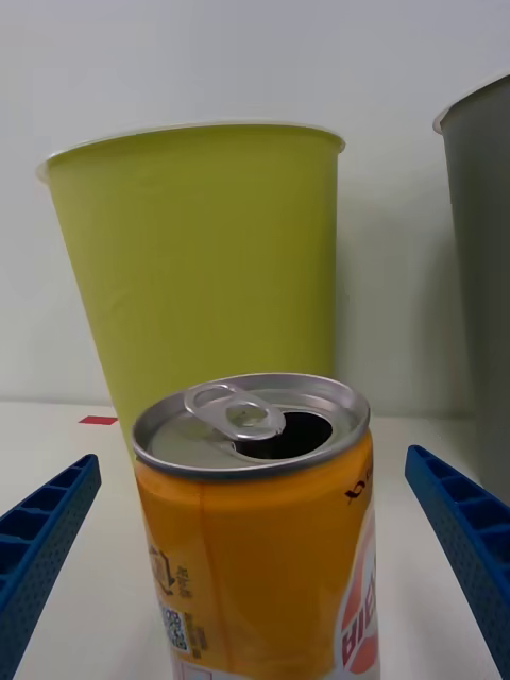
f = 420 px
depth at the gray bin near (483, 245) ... 21.1 cm
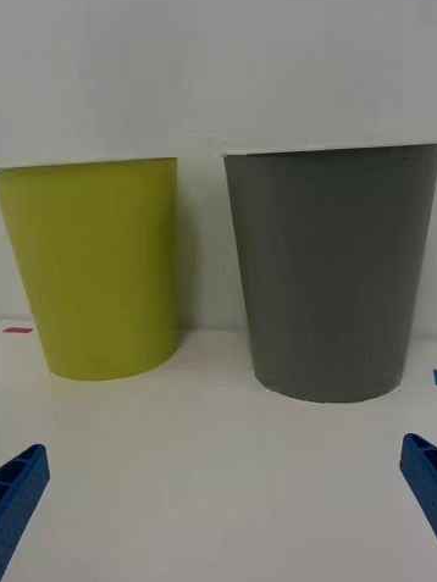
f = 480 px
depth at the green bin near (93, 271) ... 47.7 cm
